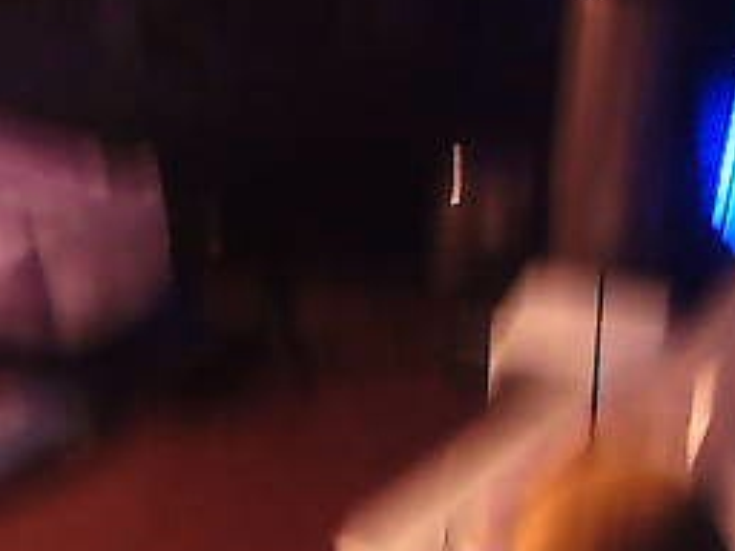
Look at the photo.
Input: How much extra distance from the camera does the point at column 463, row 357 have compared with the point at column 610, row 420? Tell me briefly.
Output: 191 mm more distance.
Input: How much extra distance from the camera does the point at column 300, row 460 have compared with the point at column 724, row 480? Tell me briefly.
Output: 147 mm more distance.
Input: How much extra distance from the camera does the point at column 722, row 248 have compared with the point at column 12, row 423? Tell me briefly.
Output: 231 mm more distance.
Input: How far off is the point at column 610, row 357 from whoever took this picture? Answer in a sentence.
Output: That's 589 mm.
